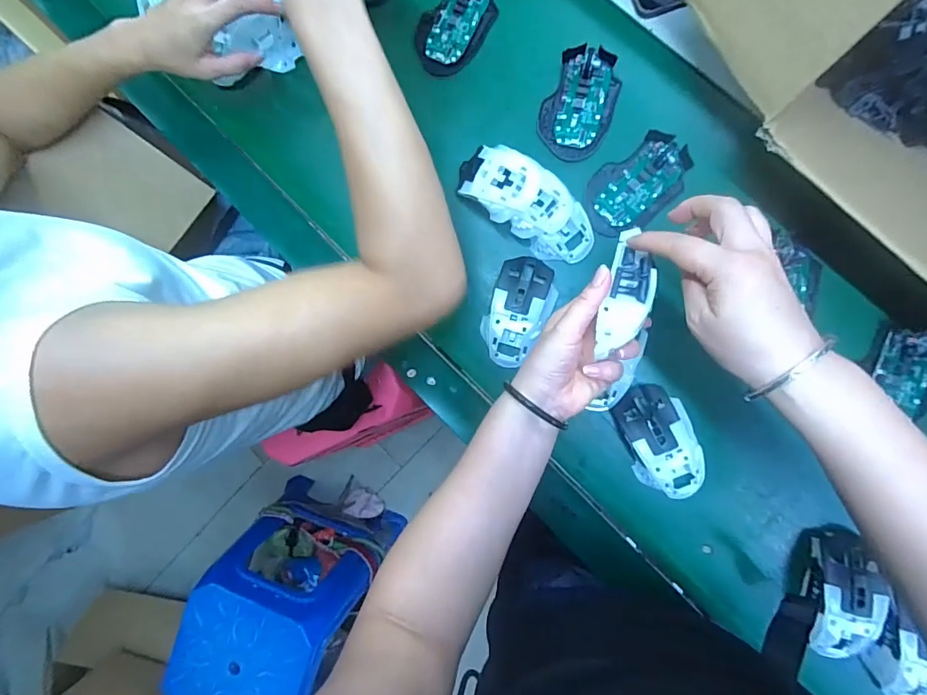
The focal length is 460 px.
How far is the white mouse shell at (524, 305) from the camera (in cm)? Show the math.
Edge pixels: (539, 260), (495, 364)
Real size ≈ 11.8 cm
Size in pixels = √((539 − 495)² + (364 − 260)²) = 113 px
Distance from the camera = focal length × real size / size in pixels = 460 × 11.8 / 113 = 48.0 cm
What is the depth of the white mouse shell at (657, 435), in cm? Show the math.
Edge pixels: (636, 384), (684, 499)
Real size ≈ 12.5 cm
Size in pixels = √((684 − 636)² + (499 − 384)²) = 125 px
Distance from the camera = focal length × real size / size in pixels = 460 × 12.5 / 125 = 46.0 cm
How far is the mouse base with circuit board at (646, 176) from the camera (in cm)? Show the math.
Edge pixels: (591, 222), (688, 148)
Real size ≈ 12.7 cm
Size in pixels = √((688 − 591)² + (222 − 148)²) = 122 px
Distance from the camera = focal length × real size / size in pixels = 460 × 12.7 / 122 = 47.9 cm
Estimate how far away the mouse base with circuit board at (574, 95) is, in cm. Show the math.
Edge pixels: (603, 48), (557, 157)
Real size ≈ 12.6 cm
Size in pixels = √((603 − 557)² + (157 − 48)²) = 118 px
Distance from the camera = focal length × real size / size in pixels = 460 × 12.6 / 118 = 49.1 cm
